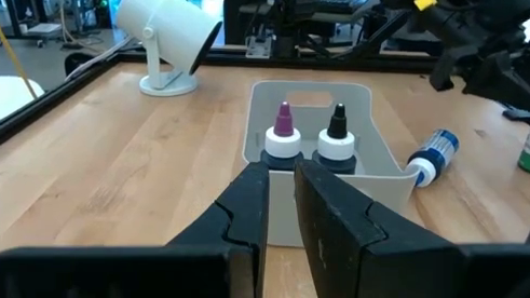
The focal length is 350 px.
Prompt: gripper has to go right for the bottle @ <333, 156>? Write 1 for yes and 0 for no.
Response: 1

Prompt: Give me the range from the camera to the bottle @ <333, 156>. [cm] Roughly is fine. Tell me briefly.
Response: Looks like 27 centimetres.

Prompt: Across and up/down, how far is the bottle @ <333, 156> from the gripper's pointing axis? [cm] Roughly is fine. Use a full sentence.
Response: It's 6 centimetres right and 7 centimetres down in the gripper's frame.

